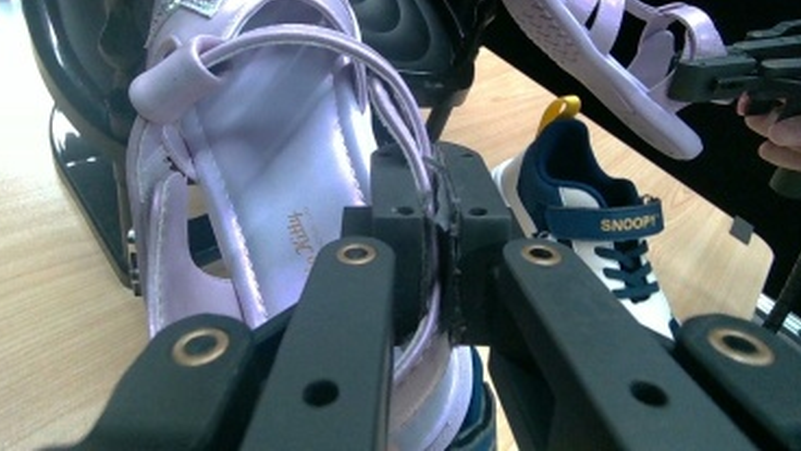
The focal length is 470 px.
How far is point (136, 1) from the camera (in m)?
0.170
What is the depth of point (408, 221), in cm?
8.6
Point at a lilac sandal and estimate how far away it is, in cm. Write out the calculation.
Pixel: (257, 90)
Edges: (130, 140), (416, 108)
Size in pixels = √((416 − 130)² + (140 − 108)²) = 288 px
Real size ≈ 7.4 cm
Depth = focal length × real size ÷ size in pixels = 470 × 7.4 ÷ 288 = 12.1 cm
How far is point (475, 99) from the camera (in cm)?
55.3
